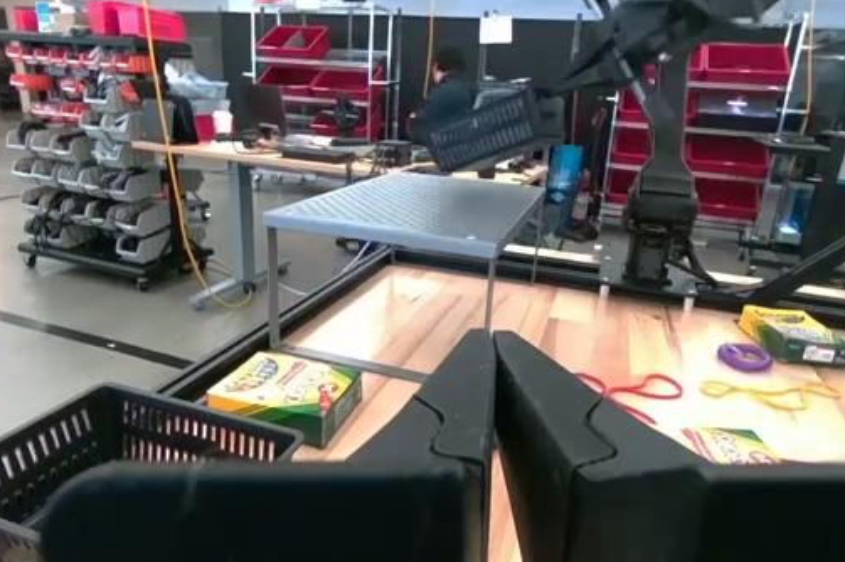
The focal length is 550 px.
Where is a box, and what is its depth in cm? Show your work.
Position in the image: (295, 392)
Endpoints: (223, 380), (350, 412)
Span in the image = √((350 - 223)² + (412 - 380)²) = 131 px
Actual span ≈ 10.1 cm
Depth = focal length · actual span / span in the image = 550 · 10.1 / 131 = 42.4 cm
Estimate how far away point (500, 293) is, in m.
0.720
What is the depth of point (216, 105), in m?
2.581
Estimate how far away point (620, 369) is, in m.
0.538
